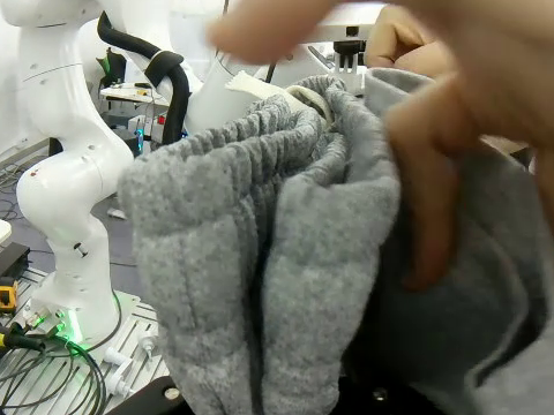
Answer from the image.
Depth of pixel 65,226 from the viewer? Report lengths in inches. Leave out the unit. 25.2
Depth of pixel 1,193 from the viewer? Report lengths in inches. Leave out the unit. 104.5
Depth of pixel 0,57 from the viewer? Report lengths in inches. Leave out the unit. 96.4
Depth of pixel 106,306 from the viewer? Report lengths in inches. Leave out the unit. 31.2
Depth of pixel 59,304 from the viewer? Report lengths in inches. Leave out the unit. 28.6
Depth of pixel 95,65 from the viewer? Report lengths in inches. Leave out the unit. 130.5
